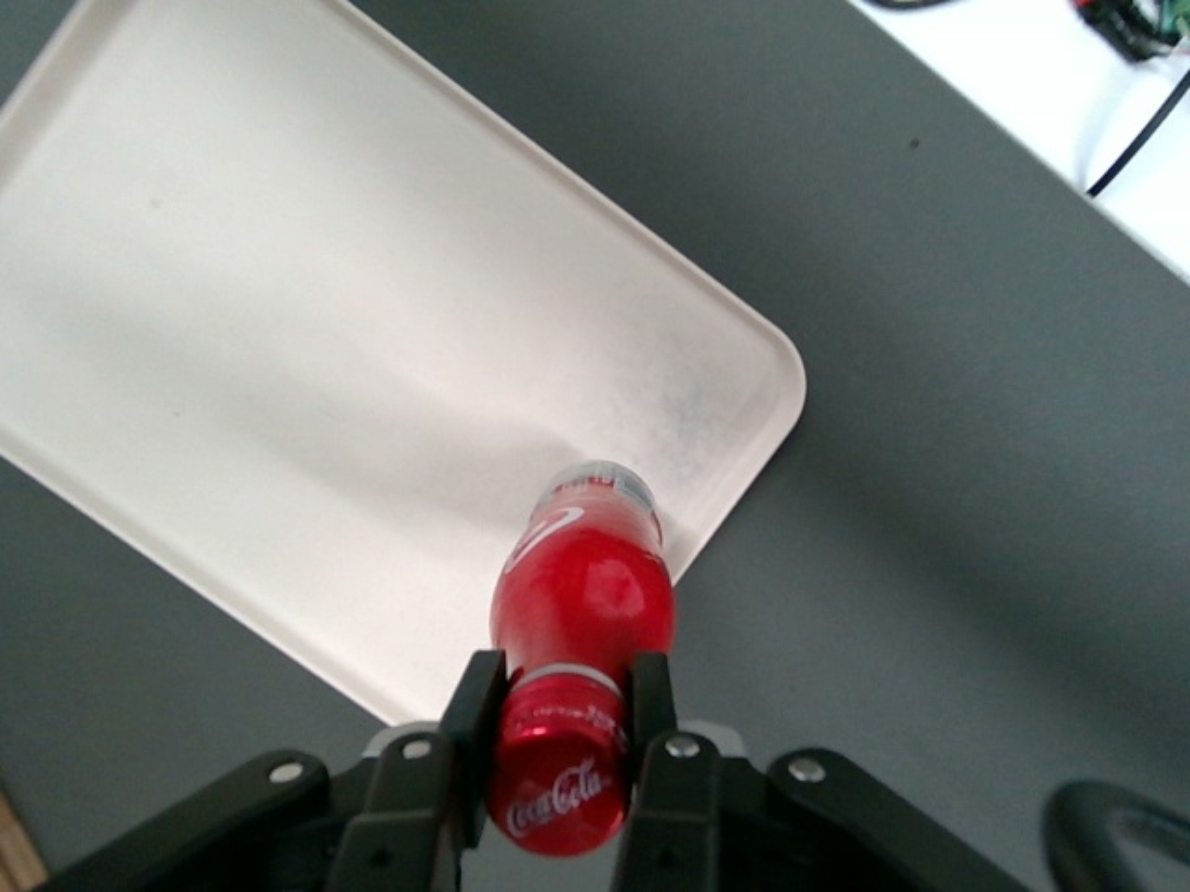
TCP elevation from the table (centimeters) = 20
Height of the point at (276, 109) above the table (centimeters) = 0
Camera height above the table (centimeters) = 36
